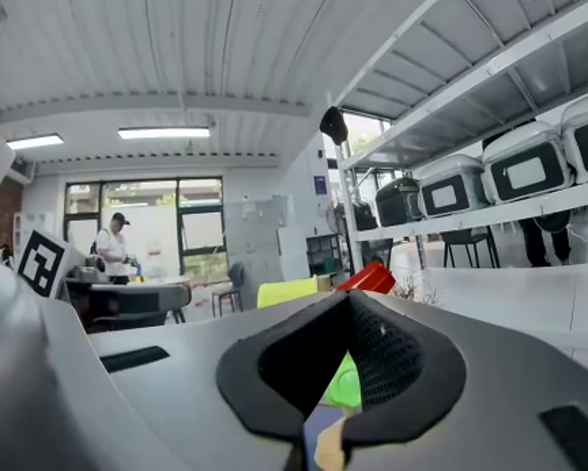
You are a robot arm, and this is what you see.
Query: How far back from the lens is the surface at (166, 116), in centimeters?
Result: Around 249.7 cm
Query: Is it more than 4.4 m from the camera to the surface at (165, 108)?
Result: No
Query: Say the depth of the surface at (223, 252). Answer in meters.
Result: Around 4.177 m
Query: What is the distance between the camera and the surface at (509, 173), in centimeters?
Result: Around 41.1 cm
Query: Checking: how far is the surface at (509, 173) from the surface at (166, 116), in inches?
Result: Around 140.6 in
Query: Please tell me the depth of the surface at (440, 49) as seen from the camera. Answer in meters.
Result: Around 0.575 m
